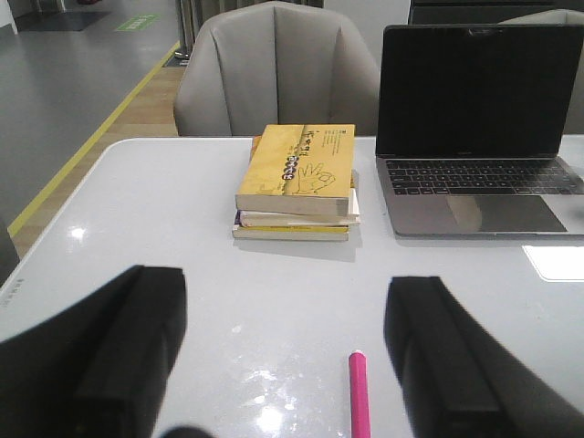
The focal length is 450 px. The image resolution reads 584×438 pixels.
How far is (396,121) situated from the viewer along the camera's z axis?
72.7 cm

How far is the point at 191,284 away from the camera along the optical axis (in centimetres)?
52.8

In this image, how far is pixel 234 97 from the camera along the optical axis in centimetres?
105.4

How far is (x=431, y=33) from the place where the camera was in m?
0.671

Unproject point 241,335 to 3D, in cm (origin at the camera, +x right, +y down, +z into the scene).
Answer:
(-5.3, 14.2, 46.6)

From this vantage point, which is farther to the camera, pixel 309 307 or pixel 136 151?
pixel 136 151

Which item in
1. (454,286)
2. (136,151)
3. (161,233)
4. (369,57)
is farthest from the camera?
(369,57)

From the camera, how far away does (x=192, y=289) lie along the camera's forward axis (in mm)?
521

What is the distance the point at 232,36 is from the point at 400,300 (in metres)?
1.012

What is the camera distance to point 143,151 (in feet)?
2.626

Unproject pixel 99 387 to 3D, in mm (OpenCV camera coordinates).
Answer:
(-31, 30, 72)

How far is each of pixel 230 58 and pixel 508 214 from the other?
0.692 metres

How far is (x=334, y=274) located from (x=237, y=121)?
2.059 ft

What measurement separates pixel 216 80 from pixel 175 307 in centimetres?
97.5

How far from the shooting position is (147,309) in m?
0.094

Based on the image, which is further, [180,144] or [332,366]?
[180,144]

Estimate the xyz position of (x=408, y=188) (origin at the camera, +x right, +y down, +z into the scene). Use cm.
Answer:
(17.3, -1.5, 66.9)

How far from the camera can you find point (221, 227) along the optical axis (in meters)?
0.617

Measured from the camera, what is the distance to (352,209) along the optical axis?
583mm

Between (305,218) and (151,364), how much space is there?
49.7cm

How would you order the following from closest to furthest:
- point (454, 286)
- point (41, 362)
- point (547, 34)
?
point (41, 362) < point (454, 286) < point (547, 34)

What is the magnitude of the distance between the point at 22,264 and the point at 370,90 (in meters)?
0.739

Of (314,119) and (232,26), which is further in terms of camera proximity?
(314,119)
